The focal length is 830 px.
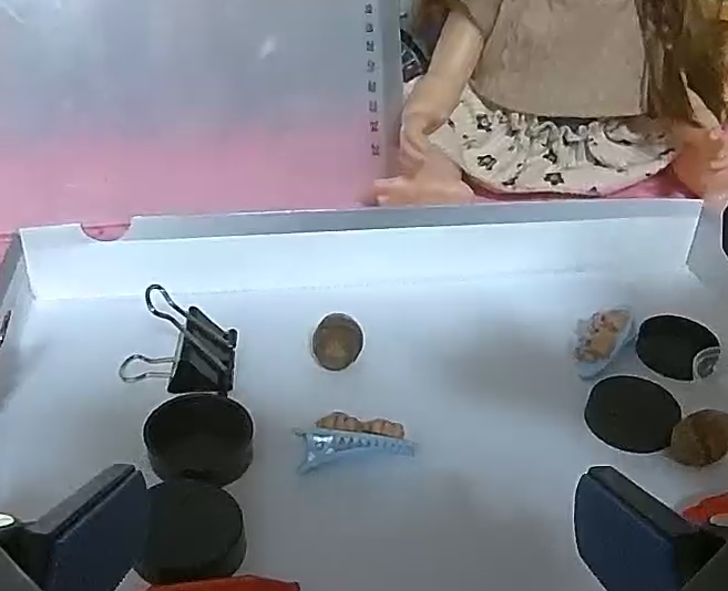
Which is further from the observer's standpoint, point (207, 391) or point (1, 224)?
point (1, 224)

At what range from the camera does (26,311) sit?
1.010 feet

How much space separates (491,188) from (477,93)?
62mm

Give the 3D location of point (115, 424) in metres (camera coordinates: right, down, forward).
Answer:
(-0.082, 0.043, 0.264)

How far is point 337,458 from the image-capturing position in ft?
0.846

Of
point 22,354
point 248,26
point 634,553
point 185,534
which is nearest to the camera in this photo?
point 634,553

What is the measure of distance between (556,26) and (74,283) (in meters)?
0.269

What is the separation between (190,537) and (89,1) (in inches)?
10.82

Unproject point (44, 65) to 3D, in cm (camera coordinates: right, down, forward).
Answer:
(-15.4, -11.0, 36.9)

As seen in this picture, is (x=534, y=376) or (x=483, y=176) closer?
(x=534, y=376)

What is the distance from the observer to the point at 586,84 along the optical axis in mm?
419

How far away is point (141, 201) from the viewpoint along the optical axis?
0.391 m

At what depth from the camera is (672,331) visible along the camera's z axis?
1.028 ft

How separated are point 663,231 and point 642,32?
0.122 meters

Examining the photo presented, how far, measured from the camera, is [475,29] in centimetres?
41.5

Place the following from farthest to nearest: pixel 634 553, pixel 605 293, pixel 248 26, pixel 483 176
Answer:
1. pixel 483 176
2. pixel 248 26
3. pixel 605 293
4. pixel 634 553

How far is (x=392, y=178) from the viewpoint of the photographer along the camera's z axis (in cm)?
41.7

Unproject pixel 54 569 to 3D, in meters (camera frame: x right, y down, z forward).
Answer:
(-0.042, 0.037, 0.102)

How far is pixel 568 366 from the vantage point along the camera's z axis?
302 mm

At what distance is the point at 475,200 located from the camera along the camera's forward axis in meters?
0.424

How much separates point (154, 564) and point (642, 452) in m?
0.160

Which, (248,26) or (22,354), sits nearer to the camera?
(22,354)

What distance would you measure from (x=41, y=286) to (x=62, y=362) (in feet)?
0.153
